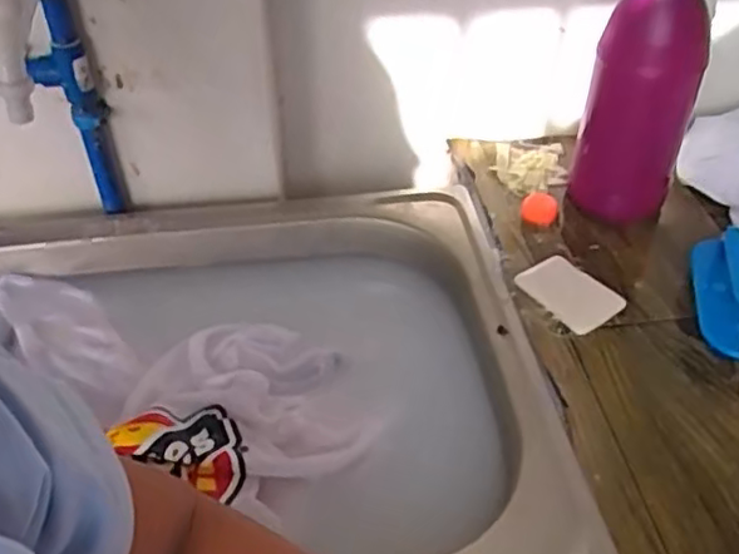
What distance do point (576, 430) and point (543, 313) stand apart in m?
0.112

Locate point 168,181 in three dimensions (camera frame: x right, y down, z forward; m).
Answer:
(-0.209, -0.100, 0.785)

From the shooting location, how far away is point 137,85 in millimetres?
648

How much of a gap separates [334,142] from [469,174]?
0.191 m

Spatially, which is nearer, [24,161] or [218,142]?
[24,161]

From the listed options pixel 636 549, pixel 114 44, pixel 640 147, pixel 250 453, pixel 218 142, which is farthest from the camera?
pixel 218 142

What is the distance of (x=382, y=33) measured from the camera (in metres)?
0.769

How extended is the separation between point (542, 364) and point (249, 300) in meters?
0.280

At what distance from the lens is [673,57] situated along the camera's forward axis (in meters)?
0.627

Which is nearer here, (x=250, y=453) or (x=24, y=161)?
(x=250, y=453)

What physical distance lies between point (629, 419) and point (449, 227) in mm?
241

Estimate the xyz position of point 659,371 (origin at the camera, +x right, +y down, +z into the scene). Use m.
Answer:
(0.213, 0.070, 0.574)

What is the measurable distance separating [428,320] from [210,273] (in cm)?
21.1

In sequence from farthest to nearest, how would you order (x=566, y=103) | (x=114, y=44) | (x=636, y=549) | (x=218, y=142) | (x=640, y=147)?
(x=566, y=103)
(x=218, y=142)
(x=640, y=147)
(x=114, y=44)
(x=636, y=549)

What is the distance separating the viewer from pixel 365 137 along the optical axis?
845mm

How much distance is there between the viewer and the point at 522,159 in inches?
30.40

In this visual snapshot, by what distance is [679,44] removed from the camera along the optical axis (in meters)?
0.616

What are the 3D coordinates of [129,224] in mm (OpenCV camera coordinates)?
(-223, -49, 703)

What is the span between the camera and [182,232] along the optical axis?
0.716 m

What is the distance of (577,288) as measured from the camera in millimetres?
631

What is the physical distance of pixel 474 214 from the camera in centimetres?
70.6

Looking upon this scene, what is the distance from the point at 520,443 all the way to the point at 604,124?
32.3 centimetres
